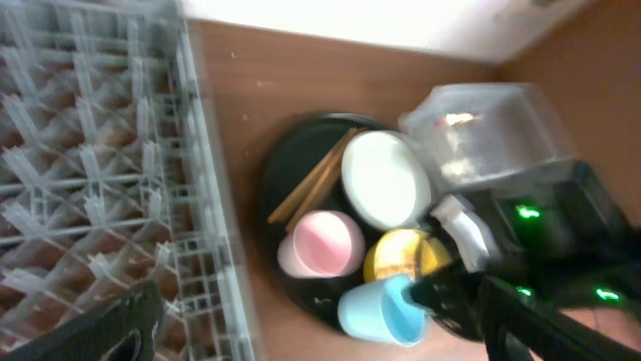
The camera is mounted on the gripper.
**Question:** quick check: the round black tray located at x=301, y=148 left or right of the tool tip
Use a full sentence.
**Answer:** With respect to the fingers, the round black tray located at x=301, y=148 is located on the left.

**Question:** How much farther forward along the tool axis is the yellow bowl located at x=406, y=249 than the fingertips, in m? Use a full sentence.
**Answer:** In the gripper's forward direction, the gap from the tips to the yellow bowl located at x=406, y=249 measures 0.344 m.

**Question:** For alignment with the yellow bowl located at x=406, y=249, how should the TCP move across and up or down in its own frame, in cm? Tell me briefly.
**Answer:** Move the gripper 13.4 cm right and 25.0 cm down.

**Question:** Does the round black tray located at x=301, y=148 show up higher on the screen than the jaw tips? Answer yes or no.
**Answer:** Yes.

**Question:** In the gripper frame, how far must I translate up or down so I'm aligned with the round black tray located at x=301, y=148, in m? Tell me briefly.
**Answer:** You'd move 0.112 m down.

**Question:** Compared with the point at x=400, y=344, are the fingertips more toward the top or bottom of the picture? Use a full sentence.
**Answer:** The fingertips are nearer the top of the picture than the point at x=400, y=344.

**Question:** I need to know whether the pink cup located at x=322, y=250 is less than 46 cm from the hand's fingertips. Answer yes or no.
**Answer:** Yes

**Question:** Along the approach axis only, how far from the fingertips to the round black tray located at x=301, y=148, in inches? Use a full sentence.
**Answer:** Projected onto the approach axis, the distance from the fingertips to the round black tray located at x=301, y=148 comes to 16.7 in.

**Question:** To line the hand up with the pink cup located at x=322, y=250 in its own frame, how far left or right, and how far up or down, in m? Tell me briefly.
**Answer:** It's 0.001 m right and 0.177 m down.

